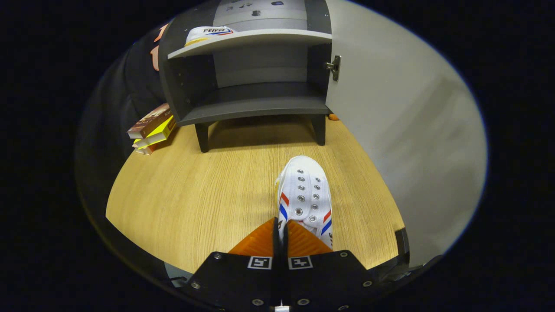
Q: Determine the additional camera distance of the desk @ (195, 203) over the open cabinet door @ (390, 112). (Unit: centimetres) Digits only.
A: 11.7
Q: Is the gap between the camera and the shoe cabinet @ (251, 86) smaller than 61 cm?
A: Yep.
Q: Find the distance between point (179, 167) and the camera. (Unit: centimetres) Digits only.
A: 28.8
